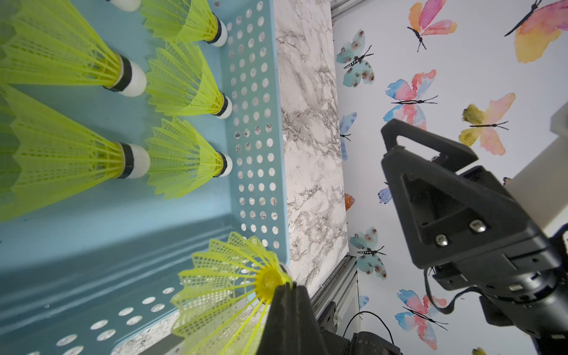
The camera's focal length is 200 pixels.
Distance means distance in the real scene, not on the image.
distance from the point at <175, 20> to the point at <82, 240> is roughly 7.3 inches
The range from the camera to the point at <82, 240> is 5.7 inches.
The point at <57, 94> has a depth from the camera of 5.4 inches.
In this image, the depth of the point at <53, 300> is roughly 5.2 inches.
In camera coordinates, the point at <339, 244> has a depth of 21.8 inches.
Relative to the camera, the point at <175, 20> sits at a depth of 7.1 inches.
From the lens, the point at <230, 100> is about 9.1 inches away.
